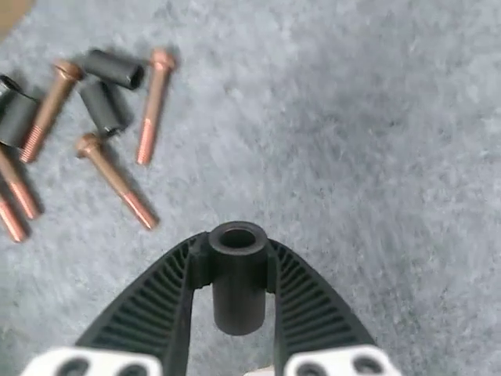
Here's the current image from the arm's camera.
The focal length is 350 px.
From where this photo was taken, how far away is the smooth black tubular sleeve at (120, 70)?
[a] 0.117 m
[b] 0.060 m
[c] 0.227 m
c
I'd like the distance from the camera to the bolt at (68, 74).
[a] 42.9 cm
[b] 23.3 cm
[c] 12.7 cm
b
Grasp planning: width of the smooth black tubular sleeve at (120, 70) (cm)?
1.6 cm
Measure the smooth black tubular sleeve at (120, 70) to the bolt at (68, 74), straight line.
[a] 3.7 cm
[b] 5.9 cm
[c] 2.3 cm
a
